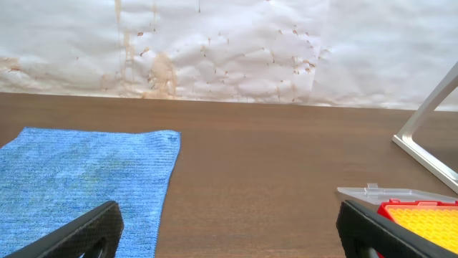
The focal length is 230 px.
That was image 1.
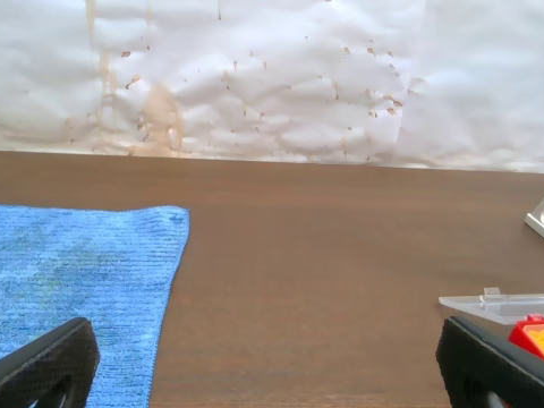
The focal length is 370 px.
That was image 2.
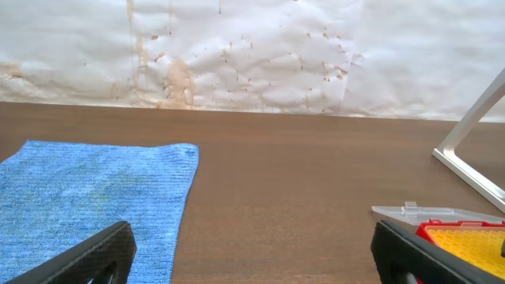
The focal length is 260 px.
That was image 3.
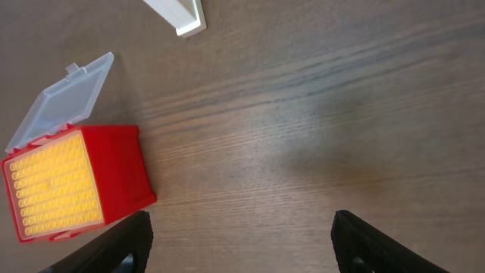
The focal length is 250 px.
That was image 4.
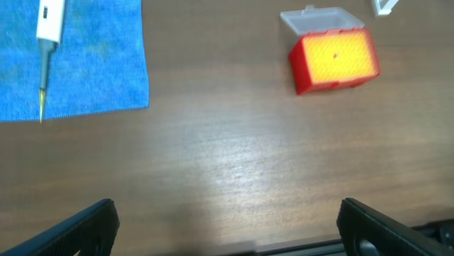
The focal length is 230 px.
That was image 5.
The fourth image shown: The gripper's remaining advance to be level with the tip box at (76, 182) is 4 inches.
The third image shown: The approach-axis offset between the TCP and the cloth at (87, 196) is 7 inches.
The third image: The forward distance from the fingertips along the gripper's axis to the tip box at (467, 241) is 5 inches.
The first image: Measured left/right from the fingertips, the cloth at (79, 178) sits 9 inches left.
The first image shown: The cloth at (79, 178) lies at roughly 14 inches from the camera.
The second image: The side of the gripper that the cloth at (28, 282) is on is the left.
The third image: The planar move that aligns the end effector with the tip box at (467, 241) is 8 inches right and 5 inches down.
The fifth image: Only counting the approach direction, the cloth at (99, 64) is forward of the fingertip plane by 12 inches.
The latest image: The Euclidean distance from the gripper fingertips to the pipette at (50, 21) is 18 inches.
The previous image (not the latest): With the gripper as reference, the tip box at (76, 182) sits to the left.
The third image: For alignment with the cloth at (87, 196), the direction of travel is left.
